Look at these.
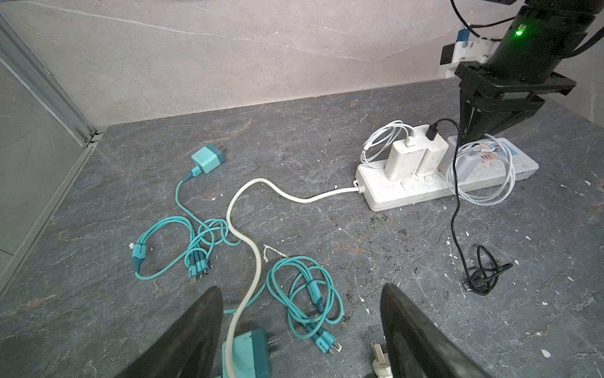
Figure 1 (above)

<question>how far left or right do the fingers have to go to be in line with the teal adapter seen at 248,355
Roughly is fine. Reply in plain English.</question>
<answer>Roughly 2 in to the left for the teal adapter seen at 248,355.</answer>
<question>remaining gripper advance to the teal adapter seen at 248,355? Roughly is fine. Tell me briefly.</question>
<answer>That'd be 2 in.</answer>
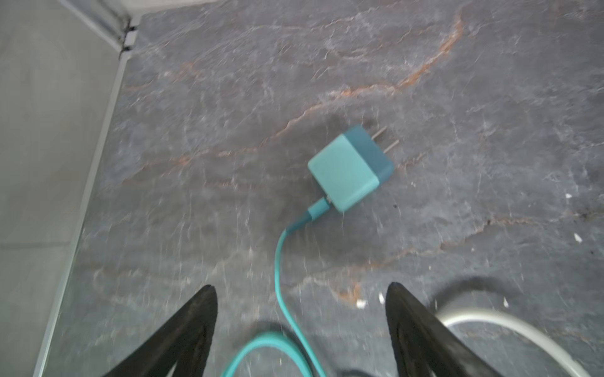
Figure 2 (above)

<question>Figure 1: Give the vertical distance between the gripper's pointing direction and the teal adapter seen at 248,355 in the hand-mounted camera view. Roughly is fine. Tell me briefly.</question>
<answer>Just 6 in down.</answer>
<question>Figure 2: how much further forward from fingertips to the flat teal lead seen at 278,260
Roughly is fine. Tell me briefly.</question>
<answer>2 in more.</answer>
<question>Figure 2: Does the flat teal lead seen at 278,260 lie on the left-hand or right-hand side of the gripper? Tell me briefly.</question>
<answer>I'd say left.</answer>
